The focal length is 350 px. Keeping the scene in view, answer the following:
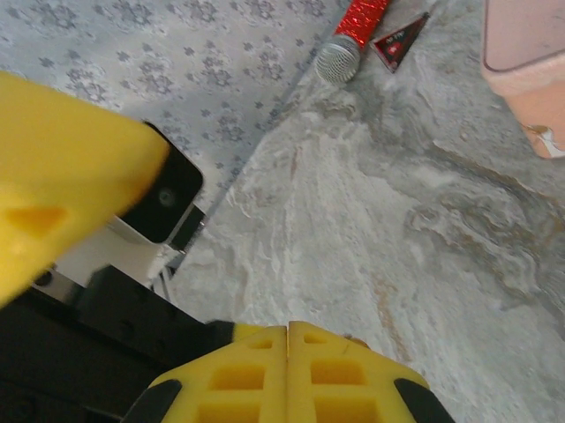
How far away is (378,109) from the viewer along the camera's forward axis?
356 millimetres

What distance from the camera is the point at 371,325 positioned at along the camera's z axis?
0.260m

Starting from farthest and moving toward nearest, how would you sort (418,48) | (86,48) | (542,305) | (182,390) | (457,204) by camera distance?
1. (86,48)
2. (418,48)
3. (457,204)
4. (542,305)
5. (182,390)

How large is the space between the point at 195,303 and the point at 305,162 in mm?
238

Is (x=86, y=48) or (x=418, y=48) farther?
(x=86, y=48)

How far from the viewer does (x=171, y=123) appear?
50.7cm

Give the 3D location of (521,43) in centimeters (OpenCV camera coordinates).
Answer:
(11.7, -8.3, 16.8)

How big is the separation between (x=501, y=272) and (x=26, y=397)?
235mm

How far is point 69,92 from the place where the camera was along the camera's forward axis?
43.7cm

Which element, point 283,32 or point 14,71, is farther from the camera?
point 283,32

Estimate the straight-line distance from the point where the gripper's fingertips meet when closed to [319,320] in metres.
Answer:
0.215

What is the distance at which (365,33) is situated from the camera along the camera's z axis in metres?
0.395

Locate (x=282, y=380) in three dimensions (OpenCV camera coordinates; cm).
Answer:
(0.0, 3.1, 6.4)

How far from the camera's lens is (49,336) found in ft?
0.335

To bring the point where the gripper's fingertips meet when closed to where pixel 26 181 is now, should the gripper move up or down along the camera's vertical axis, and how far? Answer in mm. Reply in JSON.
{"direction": "up", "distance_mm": 39}

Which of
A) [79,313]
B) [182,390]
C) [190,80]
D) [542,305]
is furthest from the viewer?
[190,80]

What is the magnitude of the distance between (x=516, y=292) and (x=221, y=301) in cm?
31.2

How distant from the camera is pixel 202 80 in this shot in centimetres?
50.1

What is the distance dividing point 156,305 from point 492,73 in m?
0.193

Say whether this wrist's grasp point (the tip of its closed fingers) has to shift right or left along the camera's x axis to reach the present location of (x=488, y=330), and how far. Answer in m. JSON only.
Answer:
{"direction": "right", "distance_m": 0.121}

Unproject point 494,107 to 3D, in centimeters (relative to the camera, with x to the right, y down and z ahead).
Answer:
(16.0, -8.0, 26.0)

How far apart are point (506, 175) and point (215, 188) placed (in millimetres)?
435

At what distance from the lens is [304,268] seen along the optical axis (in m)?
0.339

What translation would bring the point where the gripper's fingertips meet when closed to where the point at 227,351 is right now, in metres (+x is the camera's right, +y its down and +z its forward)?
(-0.013, -0.005, -0.018)

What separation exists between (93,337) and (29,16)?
1.473ft

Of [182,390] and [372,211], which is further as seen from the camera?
[372,211]

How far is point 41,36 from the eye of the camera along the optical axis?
40.4cm
